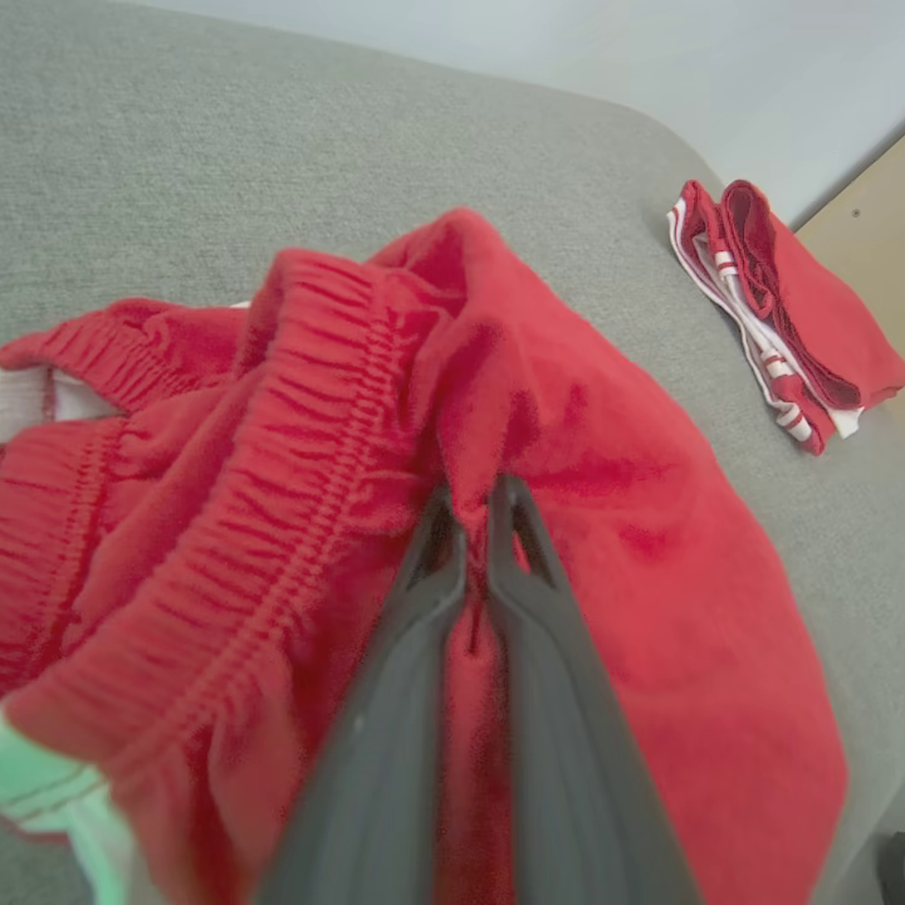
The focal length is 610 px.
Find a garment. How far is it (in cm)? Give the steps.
Location: (828, 368)
Opposite edges: (689, 183), (858, 415)
Size in the image = √((858 - 689)² + (415 - 183)²) = 287 px
True size ≈ 16.8 cm
Depth = focal length · true size / size in the image = 610 · 16.8 / 287 = 35.7 cm
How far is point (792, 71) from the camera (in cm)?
76.8
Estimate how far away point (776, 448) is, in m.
0.320
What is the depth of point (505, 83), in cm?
41.3
